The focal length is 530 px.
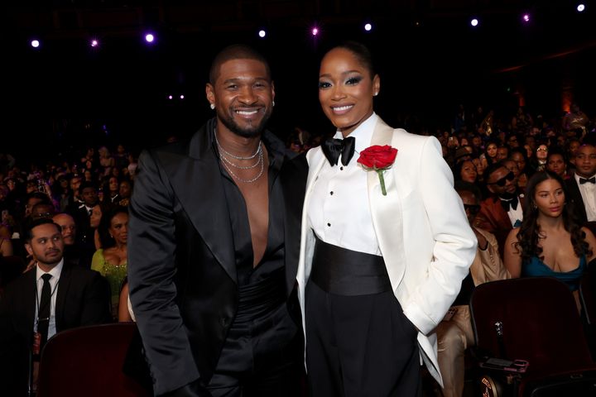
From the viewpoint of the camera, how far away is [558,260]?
3.68m

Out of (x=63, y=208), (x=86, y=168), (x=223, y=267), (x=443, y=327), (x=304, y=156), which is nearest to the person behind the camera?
(x=223, y=267)

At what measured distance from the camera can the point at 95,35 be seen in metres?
12.8

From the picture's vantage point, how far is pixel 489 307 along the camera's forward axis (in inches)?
122

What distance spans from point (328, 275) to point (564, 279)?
228 centimetres

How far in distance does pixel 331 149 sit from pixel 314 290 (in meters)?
0.59

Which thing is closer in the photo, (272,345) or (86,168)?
(272,345)

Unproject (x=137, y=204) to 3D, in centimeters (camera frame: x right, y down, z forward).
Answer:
(-58, 2, 192)

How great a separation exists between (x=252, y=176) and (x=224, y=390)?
85 cm

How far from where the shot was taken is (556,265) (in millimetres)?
3684

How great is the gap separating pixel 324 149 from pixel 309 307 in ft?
2.18

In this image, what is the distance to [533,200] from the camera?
3.80 metres

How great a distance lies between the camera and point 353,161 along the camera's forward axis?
220 cm

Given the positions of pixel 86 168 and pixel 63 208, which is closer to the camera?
pixel 63 208

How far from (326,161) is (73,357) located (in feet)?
5.36

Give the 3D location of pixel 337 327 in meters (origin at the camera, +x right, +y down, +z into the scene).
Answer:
(0.15, 0.51, 2.09)

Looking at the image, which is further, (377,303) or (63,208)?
(63,208)

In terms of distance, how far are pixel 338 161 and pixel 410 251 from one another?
50 cm

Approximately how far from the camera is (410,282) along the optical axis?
2006mm

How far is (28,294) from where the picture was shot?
3.61 meters

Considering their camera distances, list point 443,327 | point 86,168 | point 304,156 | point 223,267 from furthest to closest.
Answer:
point 86,168 → point 443,327 → point 304,156 → point 223,267

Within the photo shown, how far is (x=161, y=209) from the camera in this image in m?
1.91

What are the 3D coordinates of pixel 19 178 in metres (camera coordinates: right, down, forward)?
(-6.01, -0.44, 11.47)
